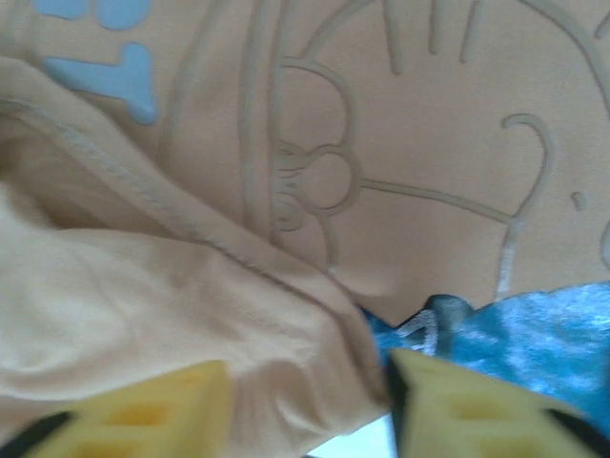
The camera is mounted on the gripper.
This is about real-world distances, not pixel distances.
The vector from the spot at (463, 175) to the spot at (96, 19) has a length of 9 cm.
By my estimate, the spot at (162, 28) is 8 cm from the camera.
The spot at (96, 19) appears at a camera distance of 8 cm.
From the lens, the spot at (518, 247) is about 9 cm away.
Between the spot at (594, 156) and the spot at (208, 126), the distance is 9 cm.
